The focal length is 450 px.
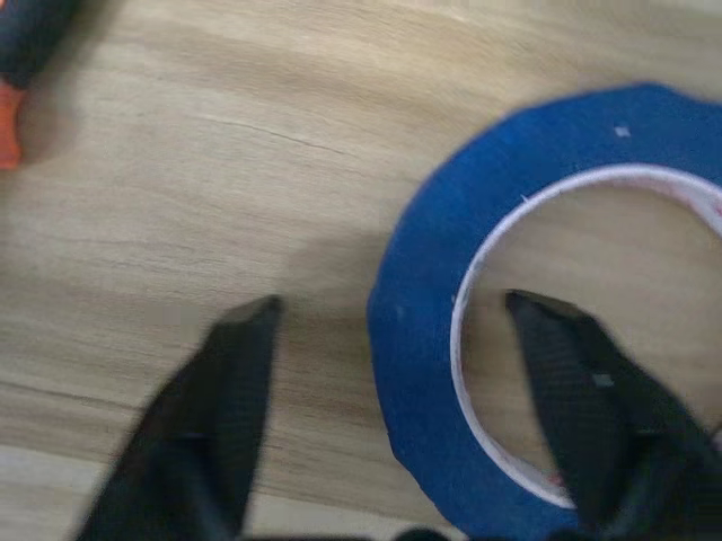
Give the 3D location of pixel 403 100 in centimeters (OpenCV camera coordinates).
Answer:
(1.2, -4.1, 10.8)

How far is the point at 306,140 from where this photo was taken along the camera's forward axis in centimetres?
10.8

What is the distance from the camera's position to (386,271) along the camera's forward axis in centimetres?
10.5

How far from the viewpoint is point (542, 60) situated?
0.356ft

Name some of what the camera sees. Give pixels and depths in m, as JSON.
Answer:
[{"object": "blue tape", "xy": [415, 327], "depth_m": 0.102}]

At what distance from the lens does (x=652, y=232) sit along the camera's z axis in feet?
0.373

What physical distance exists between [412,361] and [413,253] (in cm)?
2.5

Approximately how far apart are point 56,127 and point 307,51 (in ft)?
0.205

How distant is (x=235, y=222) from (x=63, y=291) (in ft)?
0.152

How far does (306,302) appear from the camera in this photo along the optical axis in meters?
0.111

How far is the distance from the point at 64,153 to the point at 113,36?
0.030 m

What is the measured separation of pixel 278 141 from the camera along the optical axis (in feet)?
0.353

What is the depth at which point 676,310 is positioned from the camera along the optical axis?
0.115 metres

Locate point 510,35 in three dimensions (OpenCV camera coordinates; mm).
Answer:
(38, -58, 108)

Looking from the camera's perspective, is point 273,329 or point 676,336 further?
point 676,336

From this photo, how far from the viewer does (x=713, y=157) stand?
102mm
